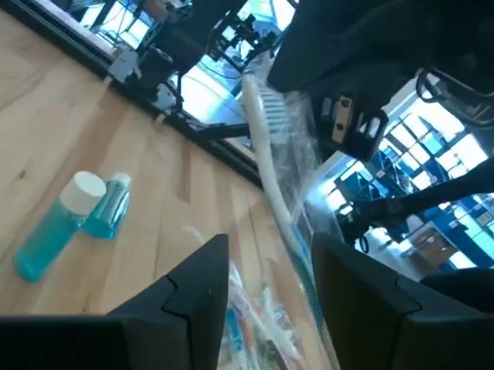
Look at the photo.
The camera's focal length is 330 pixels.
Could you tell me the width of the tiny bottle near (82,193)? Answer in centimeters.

2.2 cm.

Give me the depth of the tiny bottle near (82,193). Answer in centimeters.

21.3 cm.

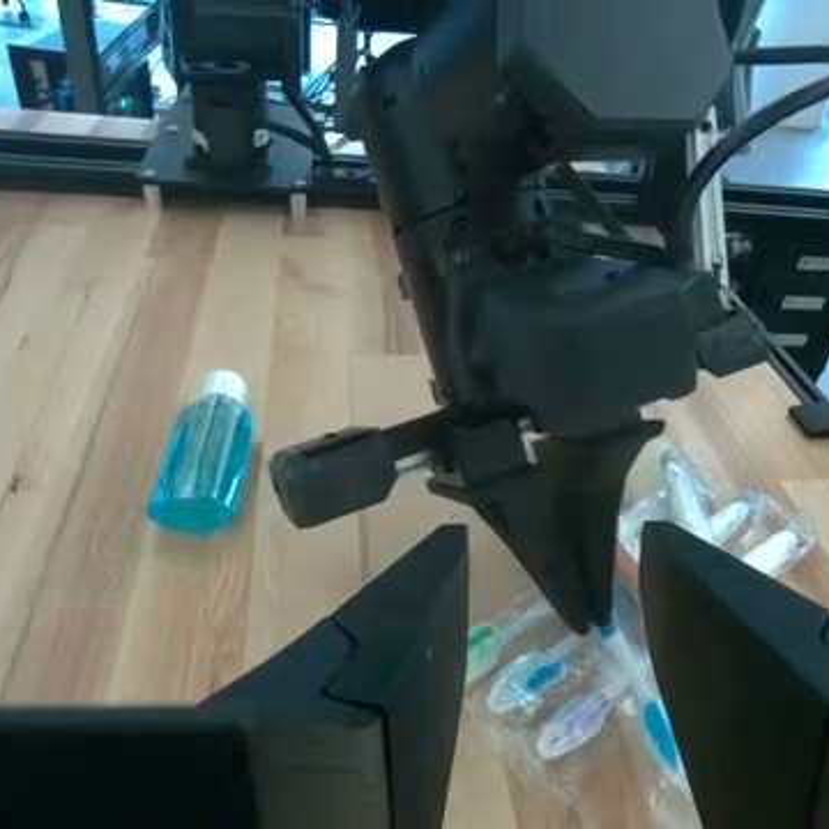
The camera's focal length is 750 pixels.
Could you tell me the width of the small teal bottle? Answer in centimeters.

3.6 cm.

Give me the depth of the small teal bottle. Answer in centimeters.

32.1 cm.

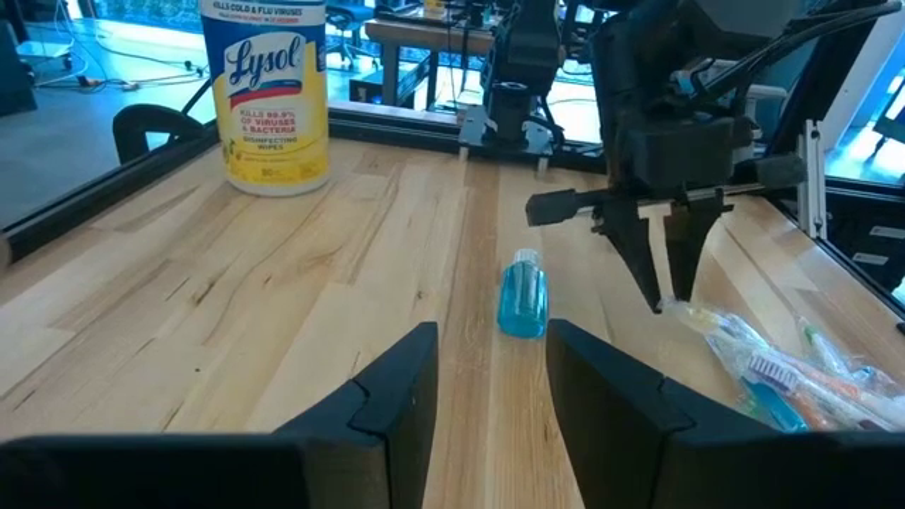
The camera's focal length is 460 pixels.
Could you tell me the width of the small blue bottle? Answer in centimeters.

3.4 cm.

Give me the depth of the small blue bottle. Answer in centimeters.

32.5 cm.

